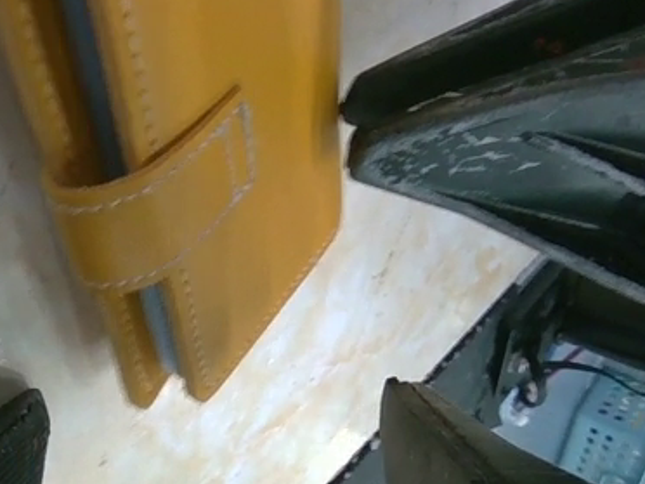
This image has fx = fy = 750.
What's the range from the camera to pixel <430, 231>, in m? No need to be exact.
It's about 0.29 m away.
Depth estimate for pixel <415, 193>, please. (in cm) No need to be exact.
Maybe 17 cm.
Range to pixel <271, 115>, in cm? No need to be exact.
14 cm from the camera.
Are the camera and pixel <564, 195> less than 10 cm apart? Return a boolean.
False
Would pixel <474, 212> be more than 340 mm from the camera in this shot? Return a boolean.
False
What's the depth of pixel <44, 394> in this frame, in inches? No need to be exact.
Looks like 6 in.
